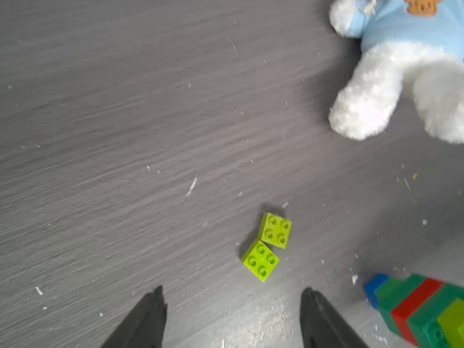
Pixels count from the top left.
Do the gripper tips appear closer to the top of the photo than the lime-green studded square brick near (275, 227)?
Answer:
No.
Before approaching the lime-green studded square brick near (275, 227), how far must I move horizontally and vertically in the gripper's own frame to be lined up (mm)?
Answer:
57 mm to the right, 98 mm down.
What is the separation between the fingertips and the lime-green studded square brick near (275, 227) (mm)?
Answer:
202 mm.
